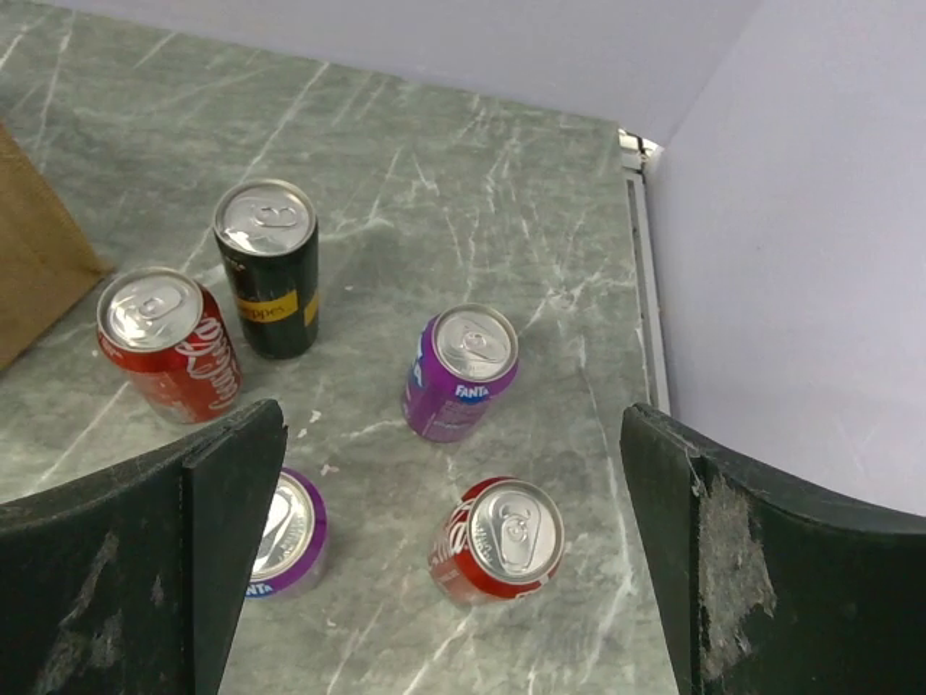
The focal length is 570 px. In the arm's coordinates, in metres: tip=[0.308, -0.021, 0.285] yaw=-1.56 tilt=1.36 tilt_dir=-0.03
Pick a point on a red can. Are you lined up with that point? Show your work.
Red can: pixel (499, 540)
Going straight down, the gripper lands at: (390, 549)
Offset right in the picture: about 0.051 m
Offset up in the picture: about -0.009 m
Picture right, in the arm's axes = (cos(yaw), sin(yaw)) = (cos(-1.56), sin(-1.56)) = (0.011, -1.000)
Picture up, in the arm's axes = (-sin(yaw), cos(yaw)) = (1.000, 0.011)
Move = offset right * picture right + offset up * picture up = 0.051 * (0.011, -1.000) + (-0.009) * (1.000, 0.011) = (-0.008, -0.051) m
Goal = tip + move = (0.308, -0.021) + (-0.008, -0.051) = (0.300, -0.072) m
Length of the move = sqrt((-0.008)^2 + (-0.051)^2) = 0.052 m
Lined up (within 0.02 m)? 0.052 >= 0.02, so no
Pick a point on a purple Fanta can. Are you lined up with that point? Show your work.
Purple Fanta can: pixel (460, 371)
Going straight down, the gripper lands at: (390, 549)
Offset right in the picture: about 0.029 m
Offset up in the picture: about 0.087 m
Picture right, in the arm's axes = (cos(yaw), sin(yaw)) = (cos(-1.56), sin(-1.56)) = (0.011, -1.000)
Picture up, in the arm's axes = (-sin(yaw), cos(yaw)) = (1.000, 0.011)
Move = offset right * picture right + offset up * picture up = 0.029 * (0.011, -1.000) + 0.087 * (1.000, 0.011) = (0.087, -0.028) m
Goal = tip + move = (0.308, -0.021) + (0.087, -0.028) = (0.395, -0.049) m
Length of the move = sqrt(0.087^2 + (-0.028)^2) = 0.091 m
Lined up (within 0.02 m)? 0.091 >= 0.02, so no
